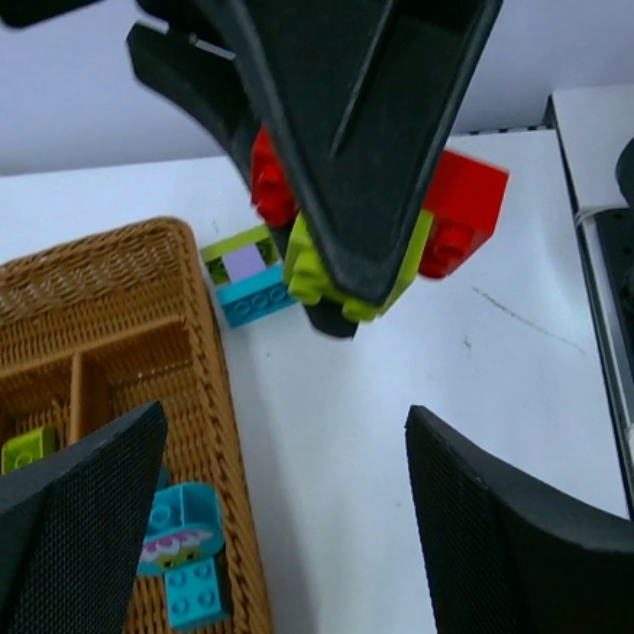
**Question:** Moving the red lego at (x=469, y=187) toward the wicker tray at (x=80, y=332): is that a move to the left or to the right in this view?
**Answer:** Left.

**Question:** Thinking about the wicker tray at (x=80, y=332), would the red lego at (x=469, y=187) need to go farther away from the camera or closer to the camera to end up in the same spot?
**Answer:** Farther.

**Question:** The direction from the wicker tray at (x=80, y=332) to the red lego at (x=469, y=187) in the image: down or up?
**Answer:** Up.

